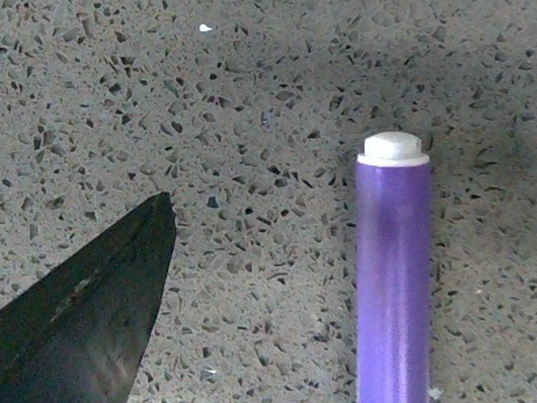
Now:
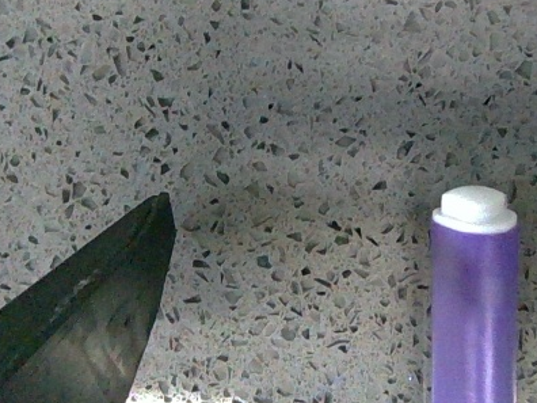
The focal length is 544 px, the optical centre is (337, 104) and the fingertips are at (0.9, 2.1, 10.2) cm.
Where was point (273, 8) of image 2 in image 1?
out of view
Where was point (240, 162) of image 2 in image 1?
[192, 113]
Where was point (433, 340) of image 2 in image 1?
[359, 270]
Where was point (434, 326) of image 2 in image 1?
[359, 255]
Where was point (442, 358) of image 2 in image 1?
[364, 282]
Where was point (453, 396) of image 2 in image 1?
[374, 321]
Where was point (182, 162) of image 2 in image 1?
[141, 113]
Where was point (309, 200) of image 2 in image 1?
[252, 147]
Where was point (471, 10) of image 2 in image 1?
out of view
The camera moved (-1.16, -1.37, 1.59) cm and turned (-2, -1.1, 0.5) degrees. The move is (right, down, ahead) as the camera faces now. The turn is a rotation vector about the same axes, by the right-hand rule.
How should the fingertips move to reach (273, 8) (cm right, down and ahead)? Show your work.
Same point in image 1: out of view, so can't triangulate
Depth ≈ 11.0 cm
Right of the camera = (x - centre x) · depth / focal length = (273 - 337) · 11.0 / 544 = -1.3 cm
Down from the camera = (y - centre y) · depth / focal length = (8 - 104) · 11.0 / 544 = -1.9 cm
From the fingertips = (right, down, depth) - fingertips = (-1.3, -1.9, 11.0) - (0.9, 2.1, 10.2) = (-2.2, -4.0, 0.8) cm
Would closing now pinch that exact spot? no
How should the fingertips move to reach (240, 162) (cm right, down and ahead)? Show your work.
Same point in image 1: (192, 113)
Lens distortion: small
Corrected for the turn = (192, 113) rotated by (2, 1.1, -0.5) degrees = (203, 95)
Disparity in y = 95 - 162 = -67 px
Pixels from centre = 95 - 104 = -9 px
Depth = (focal length · move down - pixels from centre · move ahead) / disparity = (544 · (-1.37) - (-9) · 1.59) / (-67) = (-745.28 - (-14.31)) / (-67) = -730.97 / (-67) = 10.9 cm
Right of the camera = (x - centre x) · depth / focal length = (240 - 337) · 10.9 / 544 = -1.9 cm
Down from the camera = (y - centre y) · depth / focal length = (162 - 104) · 10.9 / 544 = 1.2 cm
From the fingertips = (right, down, depth) - fingertips = (-1.9, 1.2, 10.9) - (0.9, 2.1, 10.2) = (-2.8, -0.9, 0.7) cm
Would closing now pinch that exact spot? maybe
